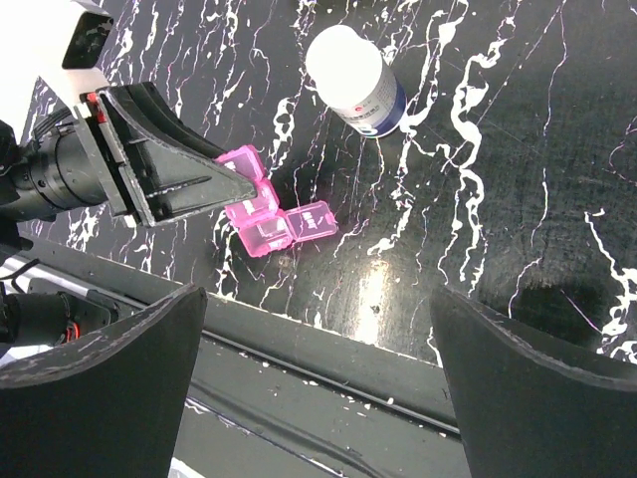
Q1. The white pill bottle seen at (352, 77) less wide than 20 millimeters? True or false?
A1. False.

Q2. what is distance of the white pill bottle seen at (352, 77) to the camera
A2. Around 256 millimeters.

